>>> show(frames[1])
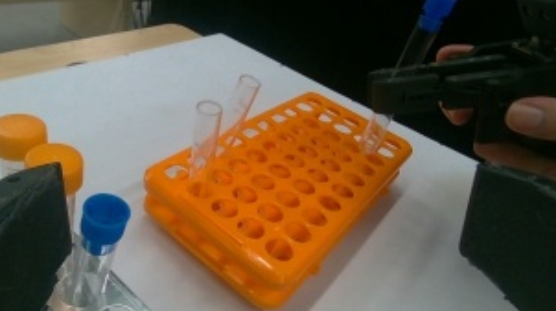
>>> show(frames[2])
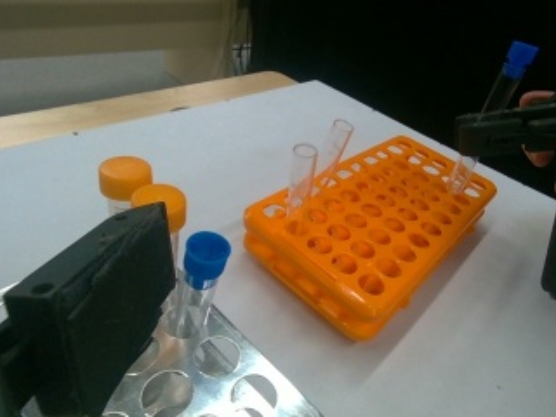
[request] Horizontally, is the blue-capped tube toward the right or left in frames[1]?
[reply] right
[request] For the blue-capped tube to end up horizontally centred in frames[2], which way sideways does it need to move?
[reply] left
